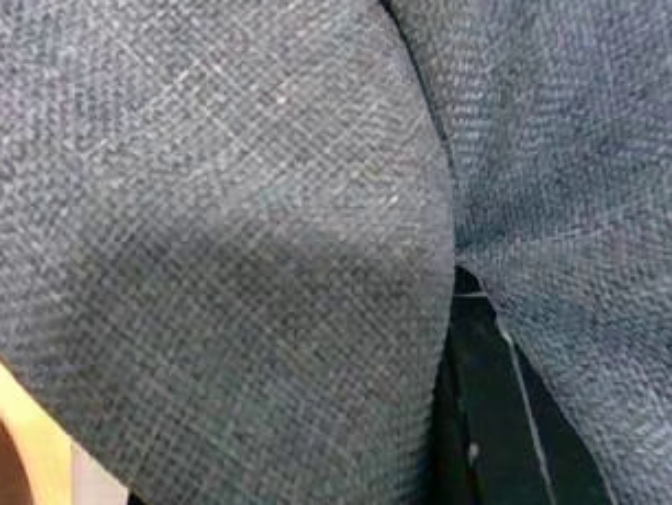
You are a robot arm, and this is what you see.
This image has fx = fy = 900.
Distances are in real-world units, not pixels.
Operator: How far does the point at column 334, row 433 sit from the point at column 93, row 69? Tell me briefly.
Robot: That's roughly 3.3 cm.
Operator: How far does the point at column 242, row 499 sit from the point at column 110, row 413? Tell me briefly.
Robot: That's roughly 1.1 cm.
Operator: How far does the point at column 613, row 198 sit from the point at column 176, row 257? Tell me briefly.
Robot: That's roughly 4.5 cm.
Operator: Estimate the distance from the camera to the point at column 361, row 438. Tell me briefly.
Robot: Approximately 7.0 cm.
Operator: Which sits further from the lens, the point at column 110, row 413 or the point at column 613, row 198? Tell me briefly.
Robot: The point at column 613, row 198 is more distant.
